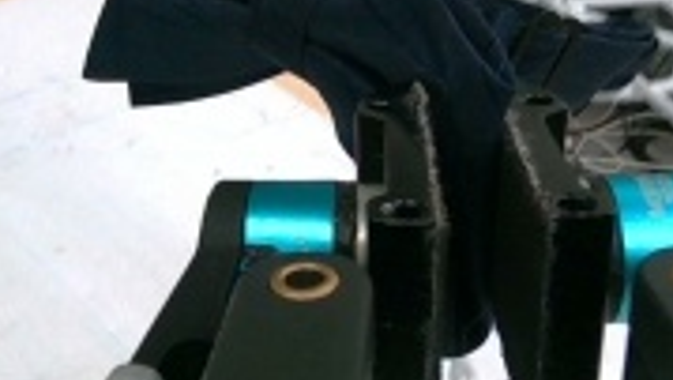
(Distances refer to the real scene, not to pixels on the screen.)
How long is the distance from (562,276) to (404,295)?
16 mm

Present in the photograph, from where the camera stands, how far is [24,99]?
54.0 cm

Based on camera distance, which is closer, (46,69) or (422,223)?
(422,223)

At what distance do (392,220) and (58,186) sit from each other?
42.8cm

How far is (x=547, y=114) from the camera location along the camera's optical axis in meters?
0.099

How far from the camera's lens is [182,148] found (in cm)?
51.3

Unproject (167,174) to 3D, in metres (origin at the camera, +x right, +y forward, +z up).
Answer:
(-0.100, 0.492, 0.010)

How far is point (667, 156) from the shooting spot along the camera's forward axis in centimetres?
168.5

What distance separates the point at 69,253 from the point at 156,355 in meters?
0.382

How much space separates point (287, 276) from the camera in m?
0.071

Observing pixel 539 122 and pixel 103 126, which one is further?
pixel 103 126

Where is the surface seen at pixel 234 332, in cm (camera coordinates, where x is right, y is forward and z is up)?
(-0.8, 6.4, -1.1)

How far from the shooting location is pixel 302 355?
6.2 cm

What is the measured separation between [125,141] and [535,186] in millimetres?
457

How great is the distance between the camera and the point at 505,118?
0.332 ft

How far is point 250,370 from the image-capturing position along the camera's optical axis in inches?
2.37

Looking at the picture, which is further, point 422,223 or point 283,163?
point 283,163

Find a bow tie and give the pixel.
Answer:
[306, 24]
